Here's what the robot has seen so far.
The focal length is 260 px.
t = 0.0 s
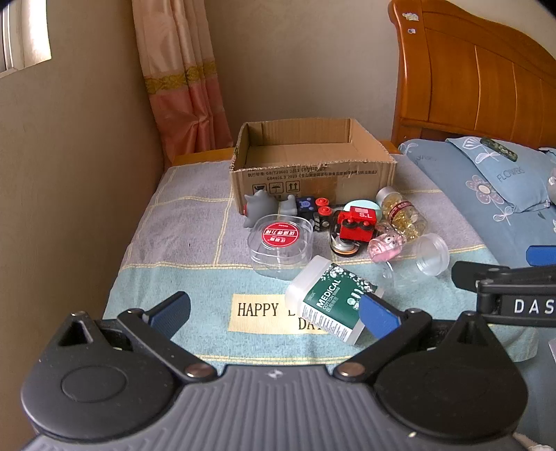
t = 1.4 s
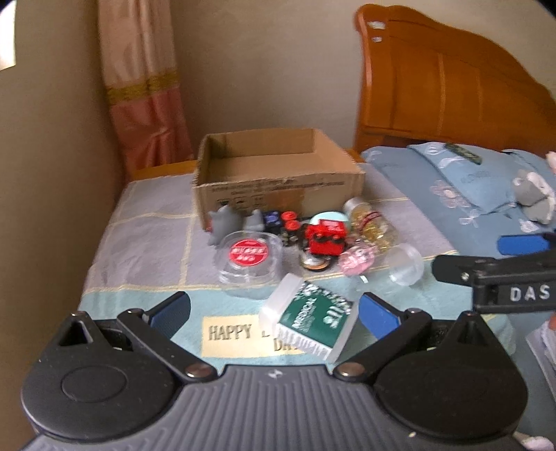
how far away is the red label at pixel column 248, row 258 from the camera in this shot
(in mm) 285 mm.
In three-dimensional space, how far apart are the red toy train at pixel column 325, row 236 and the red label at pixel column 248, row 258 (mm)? 97 mm.
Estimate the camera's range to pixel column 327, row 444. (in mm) 34 mm.
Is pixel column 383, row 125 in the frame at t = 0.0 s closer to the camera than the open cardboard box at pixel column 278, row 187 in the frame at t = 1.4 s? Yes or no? No.
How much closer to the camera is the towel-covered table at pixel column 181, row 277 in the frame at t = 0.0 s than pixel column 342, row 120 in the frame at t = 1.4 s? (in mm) 740 mm.
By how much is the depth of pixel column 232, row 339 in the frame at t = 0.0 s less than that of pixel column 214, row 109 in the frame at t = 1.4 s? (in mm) 722 mm.
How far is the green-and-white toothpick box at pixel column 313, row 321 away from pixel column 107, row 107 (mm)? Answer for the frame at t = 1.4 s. 834 mm.
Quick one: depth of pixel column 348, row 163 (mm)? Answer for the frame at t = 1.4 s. 417 mm.
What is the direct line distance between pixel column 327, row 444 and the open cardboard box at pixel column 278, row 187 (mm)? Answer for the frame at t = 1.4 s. 336 mm.
